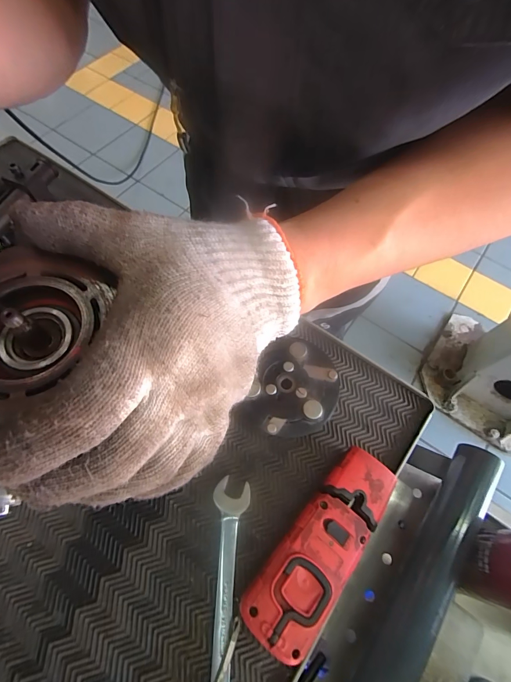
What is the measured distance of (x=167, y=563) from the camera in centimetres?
28.4

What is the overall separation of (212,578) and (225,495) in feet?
0.20

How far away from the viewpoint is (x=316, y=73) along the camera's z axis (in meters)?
0.18

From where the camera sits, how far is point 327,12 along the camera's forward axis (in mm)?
157

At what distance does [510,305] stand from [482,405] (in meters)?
0.50

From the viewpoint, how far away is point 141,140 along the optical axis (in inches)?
68.33

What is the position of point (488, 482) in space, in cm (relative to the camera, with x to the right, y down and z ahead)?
(22.3, 13.5, 32.5)

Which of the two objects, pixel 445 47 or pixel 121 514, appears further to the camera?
pixel 121 514

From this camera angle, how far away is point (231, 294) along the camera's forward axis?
0.16 m

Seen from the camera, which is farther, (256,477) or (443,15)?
(256,477)

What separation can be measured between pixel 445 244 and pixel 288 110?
0.13m

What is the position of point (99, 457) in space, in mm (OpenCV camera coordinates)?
(-62, 46, 135)

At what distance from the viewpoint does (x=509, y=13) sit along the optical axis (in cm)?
11.7

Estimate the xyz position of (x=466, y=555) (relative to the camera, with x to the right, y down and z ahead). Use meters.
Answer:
(0.190, 0.193, 0.306)

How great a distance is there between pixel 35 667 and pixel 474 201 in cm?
44.0

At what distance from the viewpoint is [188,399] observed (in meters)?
0.15

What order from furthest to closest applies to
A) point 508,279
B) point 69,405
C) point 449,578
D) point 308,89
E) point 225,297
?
point 508,279
point 449,578
point 308,89
point 225,297
point 69,405

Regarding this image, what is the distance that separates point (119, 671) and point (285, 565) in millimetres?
142

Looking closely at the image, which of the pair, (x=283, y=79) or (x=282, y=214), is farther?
(x=282, y=214)

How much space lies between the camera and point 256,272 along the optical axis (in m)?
0.17

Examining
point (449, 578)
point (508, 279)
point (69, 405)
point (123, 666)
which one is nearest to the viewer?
point (69, 405)

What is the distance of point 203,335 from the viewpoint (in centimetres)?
14.8

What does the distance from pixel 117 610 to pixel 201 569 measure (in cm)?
6.9
